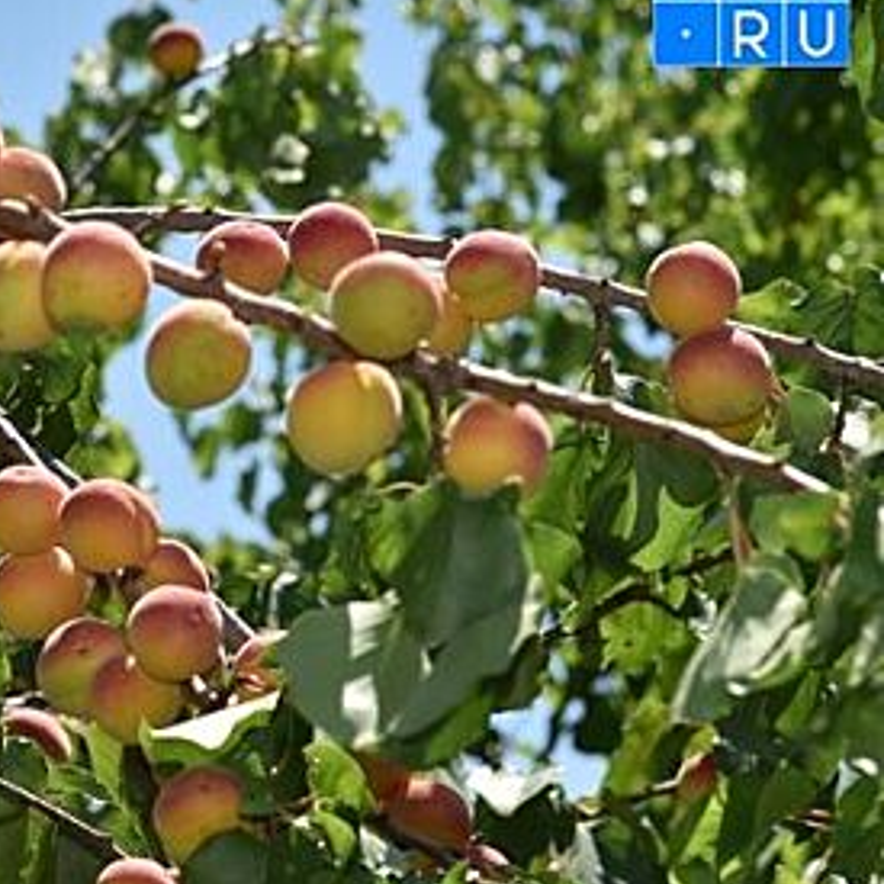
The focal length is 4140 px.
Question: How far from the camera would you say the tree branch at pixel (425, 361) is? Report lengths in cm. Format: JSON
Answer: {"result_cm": 158}

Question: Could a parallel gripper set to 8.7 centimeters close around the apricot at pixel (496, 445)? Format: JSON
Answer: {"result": true}

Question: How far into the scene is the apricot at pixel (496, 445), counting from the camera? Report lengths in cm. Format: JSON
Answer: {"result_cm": 154}

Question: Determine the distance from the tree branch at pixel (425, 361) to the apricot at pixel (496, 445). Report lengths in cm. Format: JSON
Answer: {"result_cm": 6}

